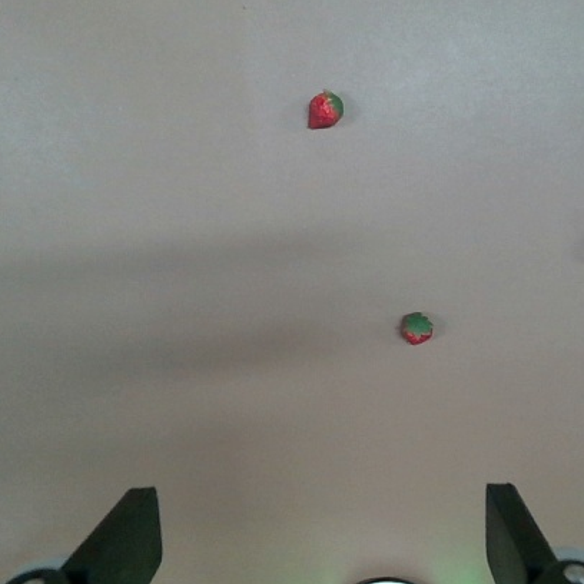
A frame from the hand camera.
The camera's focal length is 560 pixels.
(1) how far do the fingers have to go forward to get to the small red strawberry @ x=325, y=109
Reply in plain English.
Solution: The axial distance from the jaws to the small red strawberry @ x=325, y=109 is 39.5 centimeters.
(2) For alignment with the small red strawberry @ x=325, y=109, how much vertical motion in the tool frame does the gripper need? Reply in plain English.
Solution: The gripper-frame vertical offset from the gripper line to the small red strawberry @ x=325, y=109 comes out to 19.1 centimeters up.
